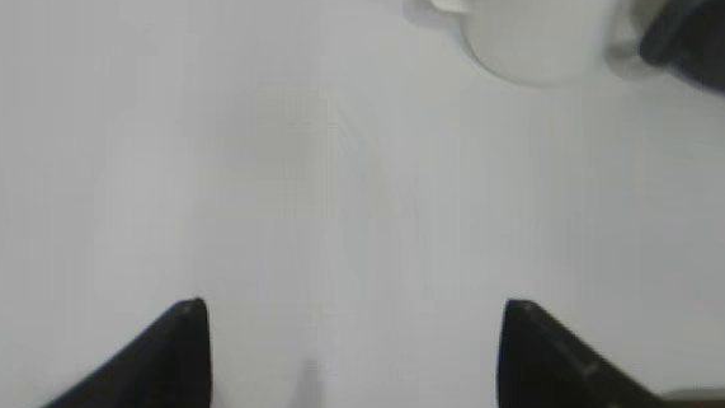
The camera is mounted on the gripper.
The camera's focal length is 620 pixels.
1. From fingertips to the cup at x=538, y=8, what's the distance, in mm?
302
